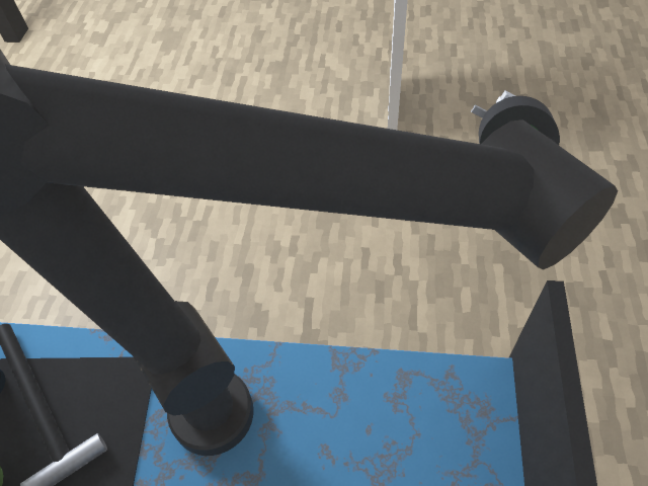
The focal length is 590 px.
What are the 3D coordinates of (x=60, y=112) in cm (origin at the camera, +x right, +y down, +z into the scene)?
(-15.4, -7.6, 34.2)

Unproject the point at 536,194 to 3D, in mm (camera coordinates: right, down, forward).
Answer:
(168, -38, 465)

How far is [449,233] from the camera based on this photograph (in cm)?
186.4

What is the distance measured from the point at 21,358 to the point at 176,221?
3.554ft

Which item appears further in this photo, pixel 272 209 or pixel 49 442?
pixel 272 209

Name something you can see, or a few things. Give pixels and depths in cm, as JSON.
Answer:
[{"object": "hammer", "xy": [46, 420], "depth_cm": 82.5}]

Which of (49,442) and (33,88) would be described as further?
(49,442)

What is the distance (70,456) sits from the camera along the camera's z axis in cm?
79.3

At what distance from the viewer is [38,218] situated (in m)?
0.396

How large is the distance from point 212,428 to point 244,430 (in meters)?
0.045

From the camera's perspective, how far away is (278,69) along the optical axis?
2.381 meters

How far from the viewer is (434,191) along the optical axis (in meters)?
0.438

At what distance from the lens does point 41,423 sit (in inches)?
32.38

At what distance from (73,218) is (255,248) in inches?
56.80

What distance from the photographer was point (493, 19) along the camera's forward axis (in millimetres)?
2516

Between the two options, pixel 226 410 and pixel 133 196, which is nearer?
pixel 226 410

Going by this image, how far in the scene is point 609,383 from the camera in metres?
1.555

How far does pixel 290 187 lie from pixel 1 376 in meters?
0.706
